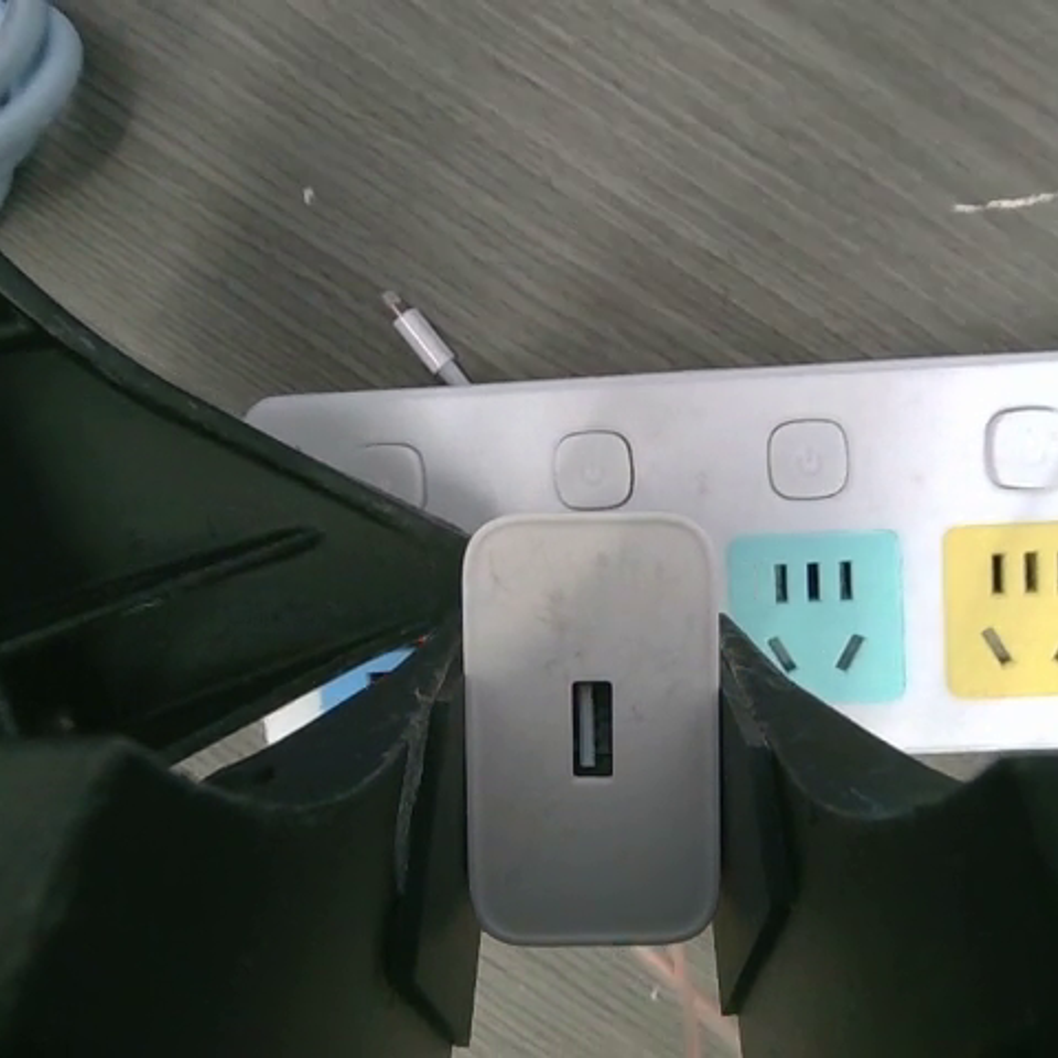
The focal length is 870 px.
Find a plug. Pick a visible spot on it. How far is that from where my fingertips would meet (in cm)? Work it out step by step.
Where the fingertips would meet: pixel (599, 632), depth ≈ 14.9 cm
Plug: pixel (585, 607), depth ≈ 10.6 cm
Ahead = object depth − fingertip depth = 10.6 − 14.9 = -4.3 cm
Right of the fingertips ≈ -0.1 cm
Down from the fingertips ≈ -0.8 cm
Distance = √(ahead² + right² + down²) = √((-4.3)² + (-0.1)² + (-0.8)²) = 4.4 cm
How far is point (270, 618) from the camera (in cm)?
13.8
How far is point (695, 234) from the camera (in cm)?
19.7
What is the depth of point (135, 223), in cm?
20.6
